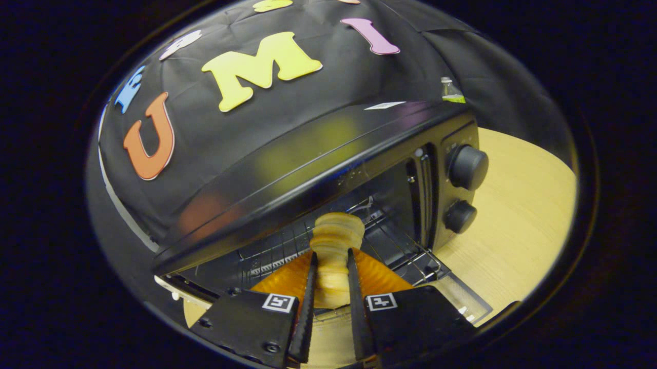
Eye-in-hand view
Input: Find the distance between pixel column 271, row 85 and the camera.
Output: 37.8cm
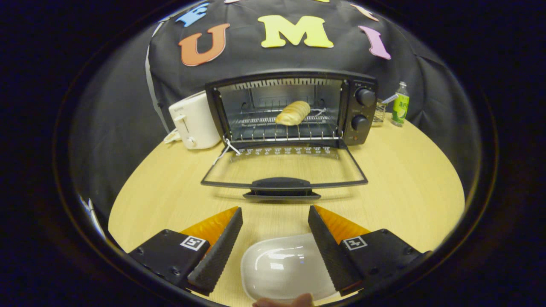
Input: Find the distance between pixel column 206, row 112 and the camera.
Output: 28.4cm
